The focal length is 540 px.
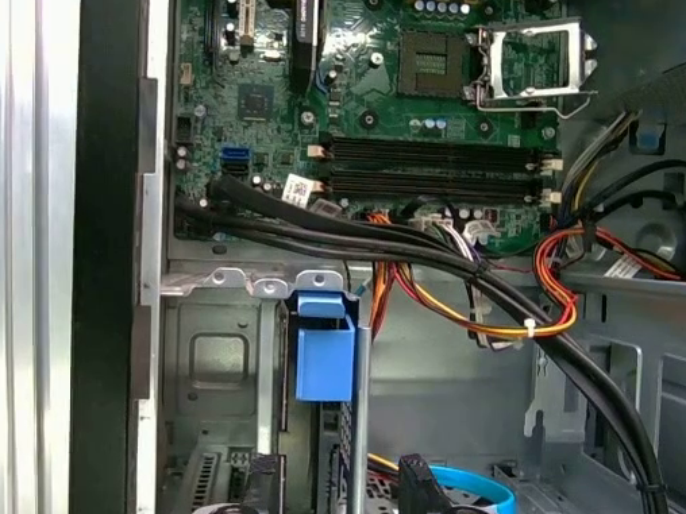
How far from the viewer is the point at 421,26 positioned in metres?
0.34

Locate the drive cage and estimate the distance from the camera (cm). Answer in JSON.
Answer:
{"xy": [205, 339], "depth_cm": 33.8}

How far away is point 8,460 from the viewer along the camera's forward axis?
0.32 meters

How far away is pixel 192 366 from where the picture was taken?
1.102ft

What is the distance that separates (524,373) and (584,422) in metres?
0.06

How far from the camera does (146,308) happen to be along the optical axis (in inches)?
6.85

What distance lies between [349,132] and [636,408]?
21.9 centimetres

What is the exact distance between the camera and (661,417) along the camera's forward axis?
25.9 centimetres

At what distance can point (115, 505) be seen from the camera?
0.17m

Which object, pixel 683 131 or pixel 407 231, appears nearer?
pixel 407 231

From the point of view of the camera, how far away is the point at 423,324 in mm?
365

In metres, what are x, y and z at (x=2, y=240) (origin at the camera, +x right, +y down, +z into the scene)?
(-0.215, -0.010, 0.321)

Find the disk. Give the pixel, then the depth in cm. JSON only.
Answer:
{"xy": [324, 347], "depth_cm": 19.4}

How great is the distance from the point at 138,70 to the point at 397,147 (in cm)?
19.4

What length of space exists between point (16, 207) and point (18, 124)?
0.05m

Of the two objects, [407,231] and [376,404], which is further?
[376,404]

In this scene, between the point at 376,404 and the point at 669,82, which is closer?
the point at 669,82

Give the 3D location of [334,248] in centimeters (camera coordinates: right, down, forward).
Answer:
(-0.5, -0.4, 26.5)

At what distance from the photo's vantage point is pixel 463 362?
1.210 feet
